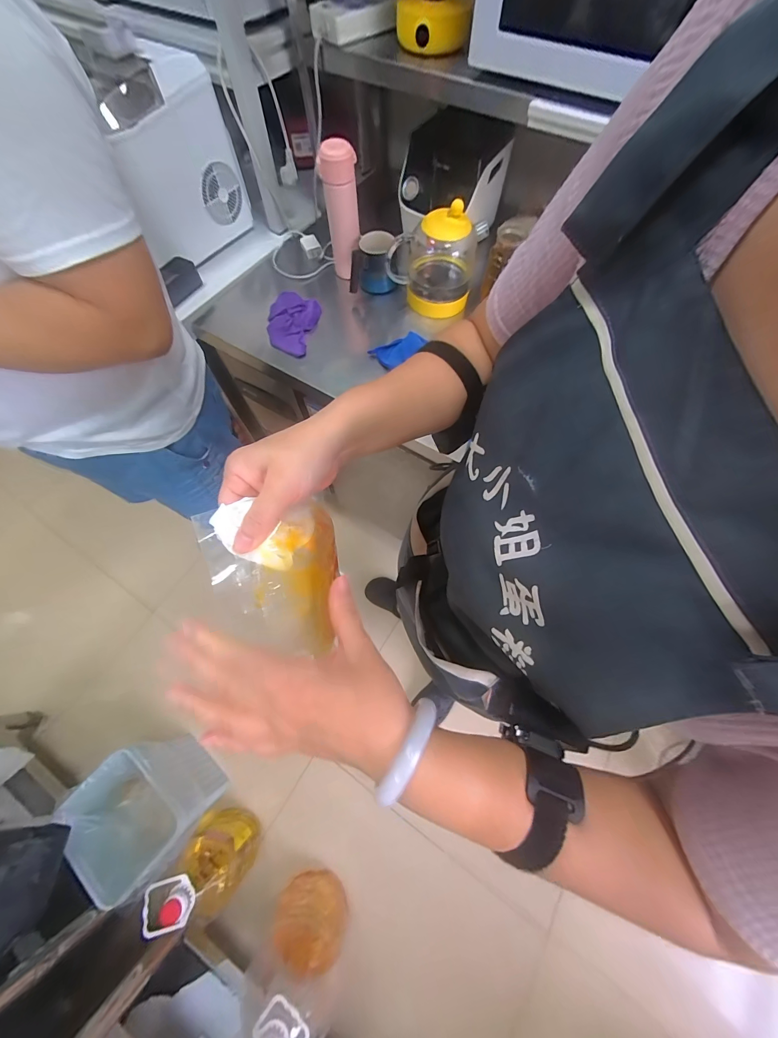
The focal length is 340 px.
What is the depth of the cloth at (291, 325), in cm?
76.5
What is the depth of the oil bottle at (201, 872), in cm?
88.6
